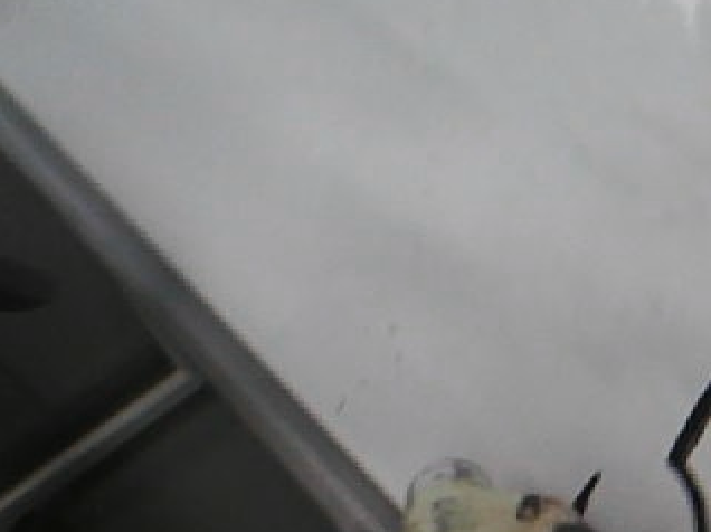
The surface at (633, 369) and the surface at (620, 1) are 8.0 centimetres apart.
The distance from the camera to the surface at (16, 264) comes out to 22.9 centimetres.
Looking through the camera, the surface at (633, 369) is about 23.6 centimetres away.
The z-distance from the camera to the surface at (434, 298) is 27.6 centimetres.
